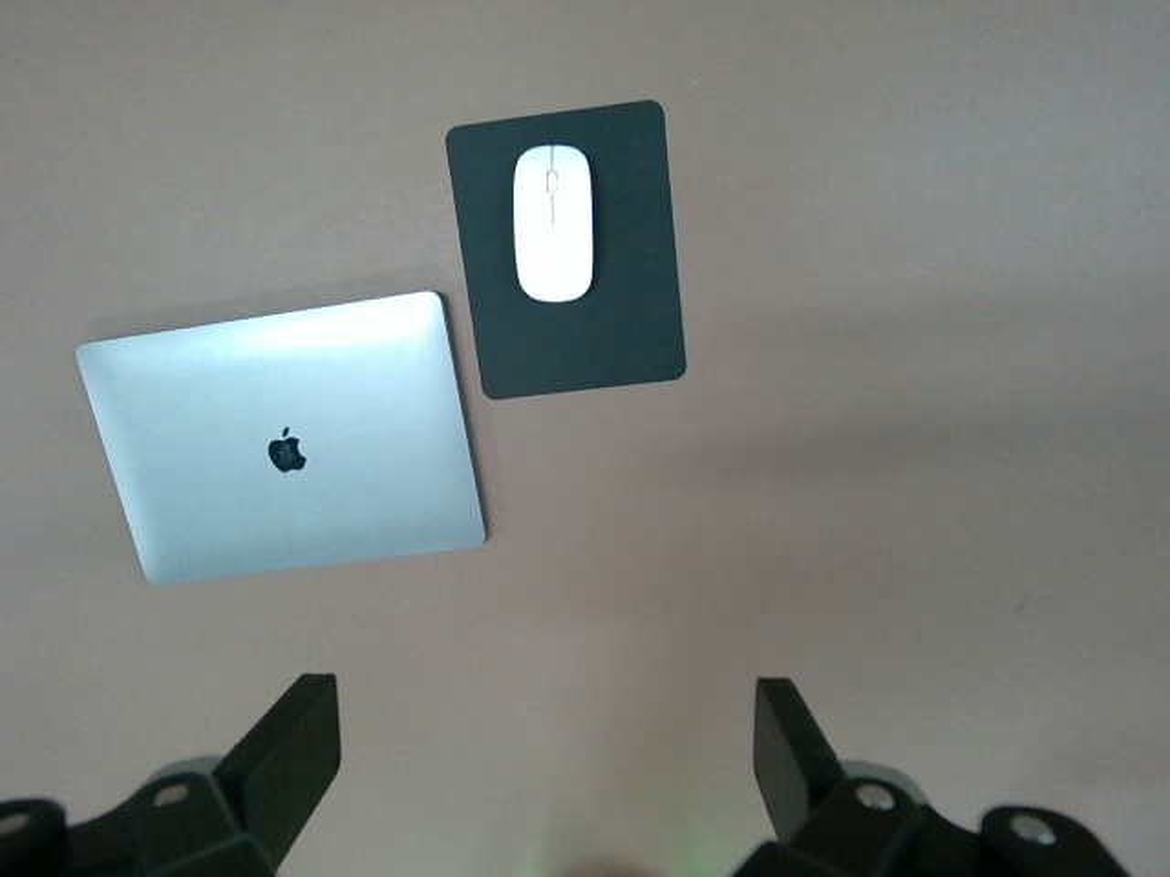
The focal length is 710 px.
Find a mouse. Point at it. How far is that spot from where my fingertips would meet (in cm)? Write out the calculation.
Where the fingertips would meet: at (546, 714), depth ≈ 16.4 cm
Mouse: at (554, 181), depth ≈ 51.6 cm
Ahead = object depth - fingertip depth = 51.6 - 16.4 = 35.2 cm
Right of the fingertips ≈ -1.6 cm
Down from the fingertips ≈ -25.6 cm
Straight-line distance = sqrt(ahead^2 + right^2 + down^2) = sqrt(35.2^2 + (-1.6)^2 + (-25.6)^2) = 43.6 cm
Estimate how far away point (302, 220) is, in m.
0.548
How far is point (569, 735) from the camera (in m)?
0.649
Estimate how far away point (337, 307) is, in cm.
55.3
